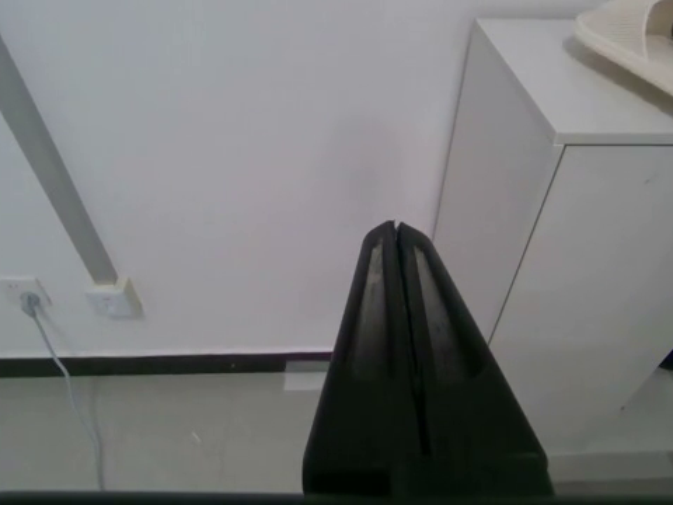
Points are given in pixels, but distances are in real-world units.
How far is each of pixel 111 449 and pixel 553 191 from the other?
99.7cm

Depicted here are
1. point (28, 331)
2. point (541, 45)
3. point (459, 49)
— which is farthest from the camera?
point (28, 331)

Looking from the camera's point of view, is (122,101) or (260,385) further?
(260,385)

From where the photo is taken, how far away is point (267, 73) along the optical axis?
602mm

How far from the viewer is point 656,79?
37.0cm

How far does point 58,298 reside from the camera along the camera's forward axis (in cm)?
90.4

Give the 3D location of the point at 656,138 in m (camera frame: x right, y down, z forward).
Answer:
(0.242, -0.087, 0.335)

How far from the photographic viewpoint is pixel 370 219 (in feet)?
2.522

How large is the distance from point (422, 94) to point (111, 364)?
2.889ft

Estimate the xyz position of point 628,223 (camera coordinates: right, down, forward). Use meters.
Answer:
(0.261, -0.026, 0.397)

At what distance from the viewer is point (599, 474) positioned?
35.72 inches

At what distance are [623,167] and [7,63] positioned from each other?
2.297ft

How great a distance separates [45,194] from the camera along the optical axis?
702 millimetres

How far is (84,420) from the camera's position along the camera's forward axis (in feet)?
3.325

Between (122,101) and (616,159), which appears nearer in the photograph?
(616,159)

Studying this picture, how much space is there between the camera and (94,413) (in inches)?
40.24

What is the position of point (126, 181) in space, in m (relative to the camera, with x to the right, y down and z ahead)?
(-0.318, -0.108, 0.716)

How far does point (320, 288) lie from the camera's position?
89.2cm

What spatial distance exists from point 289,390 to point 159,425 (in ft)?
0.935

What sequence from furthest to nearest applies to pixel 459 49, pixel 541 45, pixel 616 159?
pixel 459 49 → pixel 541 45 → pixel 616 159

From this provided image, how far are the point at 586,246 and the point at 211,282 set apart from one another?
2.165 ft

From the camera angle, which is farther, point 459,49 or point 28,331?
point 28,331

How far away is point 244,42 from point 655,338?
623 millimetres
